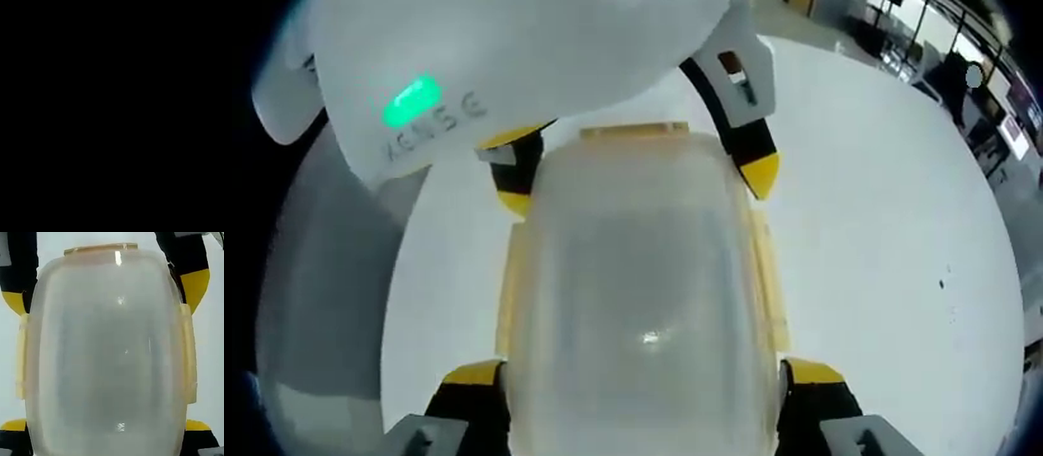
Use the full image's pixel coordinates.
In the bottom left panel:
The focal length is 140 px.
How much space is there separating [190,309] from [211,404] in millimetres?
123

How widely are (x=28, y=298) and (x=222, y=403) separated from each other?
23.2cm

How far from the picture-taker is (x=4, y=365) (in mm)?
158

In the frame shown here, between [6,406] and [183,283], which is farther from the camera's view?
[6,406]

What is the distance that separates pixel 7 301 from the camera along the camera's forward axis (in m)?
0.08

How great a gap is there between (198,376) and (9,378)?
0.25m

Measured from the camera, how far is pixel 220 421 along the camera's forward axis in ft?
0.38

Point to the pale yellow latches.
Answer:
[187,355]

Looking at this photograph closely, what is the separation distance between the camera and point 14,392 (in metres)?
0.15

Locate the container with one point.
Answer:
[106,361]

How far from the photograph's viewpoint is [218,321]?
0.470 ft

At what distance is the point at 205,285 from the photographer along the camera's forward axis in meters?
0.07

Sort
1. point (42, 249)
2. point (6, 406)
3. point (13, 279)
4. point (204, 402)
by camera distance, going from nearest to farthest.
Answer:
point (13, 279), point (204, 402), point (6, 406), point (42, 249)

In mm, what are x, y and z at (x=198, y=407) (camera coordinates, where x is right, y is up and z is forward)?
(100, -70, 124)

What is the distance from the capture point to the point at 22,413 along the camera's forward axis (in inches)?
5.55

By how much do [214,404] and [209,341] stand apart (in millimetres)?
78

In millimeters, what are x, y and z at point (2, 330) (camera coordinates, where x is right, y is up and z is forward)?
(-177, 28, 171)

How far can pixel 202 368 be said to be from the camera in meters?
0.13
